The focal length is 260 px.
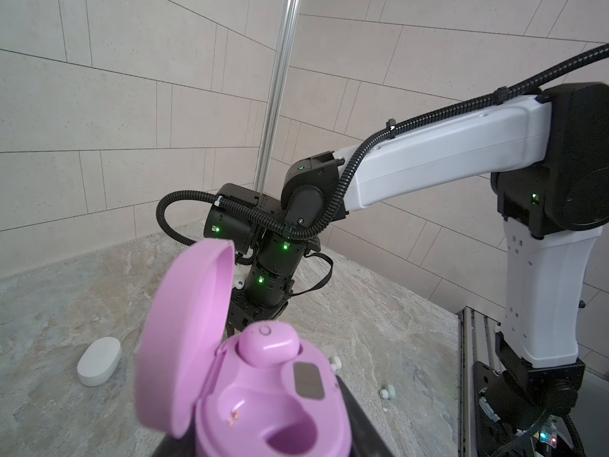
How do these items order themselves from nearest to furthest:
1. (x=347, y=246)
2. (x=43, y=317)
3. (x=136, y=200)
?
(x=43, y=317) → (x=136, y=200) → (x=347, y=246)

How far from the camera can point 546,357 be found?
0.373 m

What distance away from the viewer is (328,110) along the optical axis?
780 millimetres

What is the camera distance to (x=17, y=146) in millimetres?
362

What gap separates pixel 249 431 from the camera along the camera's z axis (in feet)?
0.204

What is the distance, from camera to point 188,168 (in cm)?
66.8

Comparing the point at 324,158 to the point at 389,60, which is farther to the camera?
the point at 389,60

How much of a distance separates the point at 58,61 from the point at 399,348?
762 mm

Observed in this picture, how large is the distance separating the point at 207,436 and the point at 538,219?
1.193 ft

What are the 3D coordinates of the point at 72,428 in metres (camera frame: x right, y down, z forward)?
(-0.252, 0.204, 0.240)

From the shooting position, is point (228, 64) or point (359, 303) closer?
point (359, 303)

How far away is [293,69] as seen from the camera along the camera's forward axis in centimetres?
79.5

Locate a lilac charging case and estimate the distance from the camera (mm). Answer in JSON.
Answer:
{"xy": [266, 400], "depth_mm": 68}

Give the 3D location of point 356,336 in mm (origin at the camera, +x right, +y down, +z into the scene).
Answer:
(99, 198, 507)

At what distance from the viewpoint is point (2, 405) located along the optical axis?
0.234 metres

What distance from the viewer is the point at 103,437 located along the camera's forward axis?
24.4 cm

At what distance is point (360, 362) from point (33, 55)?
0.694 meters

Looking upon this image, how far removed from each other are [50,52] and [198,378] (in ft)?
1.818
